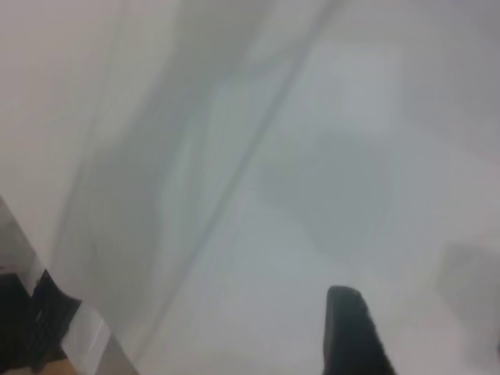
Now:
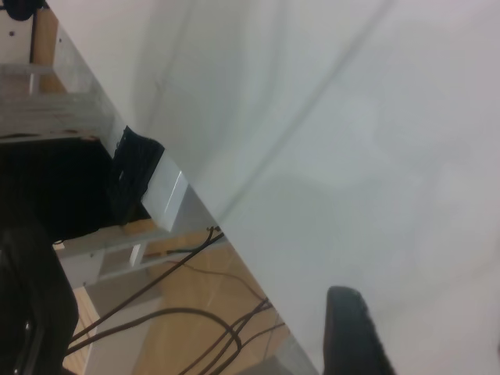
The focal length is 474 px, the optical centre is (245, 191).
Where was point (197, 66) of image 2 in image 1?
[132, 228]
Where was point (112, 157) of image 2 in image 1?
[31, 295]
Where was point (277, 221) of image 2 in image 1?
out of view
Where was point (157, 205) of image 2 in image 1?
[78, 349]
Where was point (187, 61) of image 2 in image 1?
[121, 222]
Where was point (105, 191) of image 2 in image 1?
[19, 334]
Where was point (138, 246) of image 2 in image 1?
out of view
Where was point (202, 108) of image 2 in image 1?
[137, 271]
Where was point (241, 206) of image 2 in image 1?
out of view
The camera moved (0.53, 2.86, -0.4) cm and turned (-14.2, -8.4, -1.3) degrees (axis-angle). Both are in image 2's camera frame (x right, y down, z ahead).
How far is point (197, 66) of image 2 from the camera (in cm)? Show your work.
Match in image 1: (132, 228)
Lens distortion: small
With the camera's turn undone = (132, 228) rotated by (14.2, 8.4, 1.3) degrees = (203, 108)
Parallax in y = 108 − 66 = 42 px
Pixels from centre = 108 − 191 = -83 px
Depth = (focal length × move down − pixels from centre × move ahead) / parallax = (474 × 2.86 − (-83) × (-0.4)) / 42 = (1355.64 − 33.2) / 42 = 1322.44 / 42 = 31.5 cm
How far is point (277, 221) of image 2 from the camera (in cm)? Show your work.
Match in image 1: out of view, so can't triangulate
Depth by eye ≈ 28.8 cm
